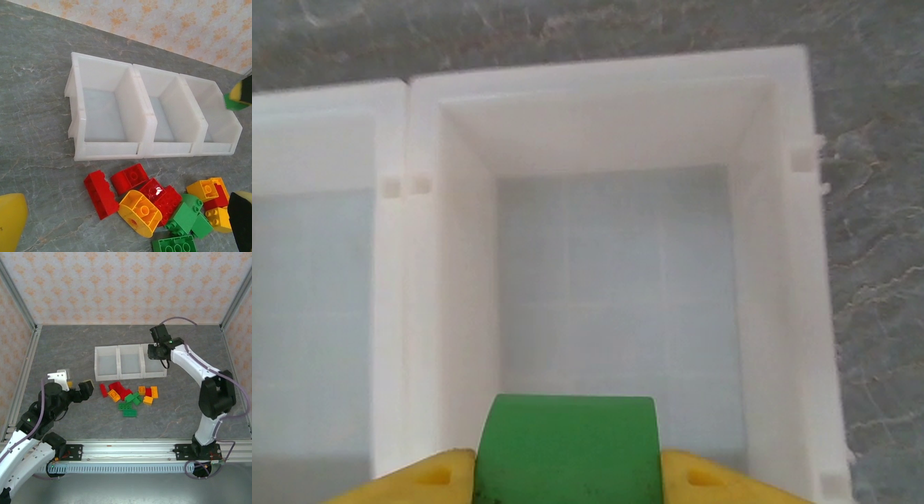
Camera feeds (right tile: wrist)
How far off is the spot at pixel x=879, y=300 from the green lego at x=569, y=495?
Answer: about 0.190 meters
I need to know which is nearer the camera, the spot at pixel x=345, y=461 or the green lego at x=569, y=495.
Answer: the green lego at x=569, y=495
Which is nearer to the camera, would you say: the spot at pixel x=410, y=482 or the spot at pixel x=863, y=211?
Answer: the spot at pixel x=410, y=482
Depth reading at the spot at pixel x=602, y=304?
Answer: about 0.226 meters
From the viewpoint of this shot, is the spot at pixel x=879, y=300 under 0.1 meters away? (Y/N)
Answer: N
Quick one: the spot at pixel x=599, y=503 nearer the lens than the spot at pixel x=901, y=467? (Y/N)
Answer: Y
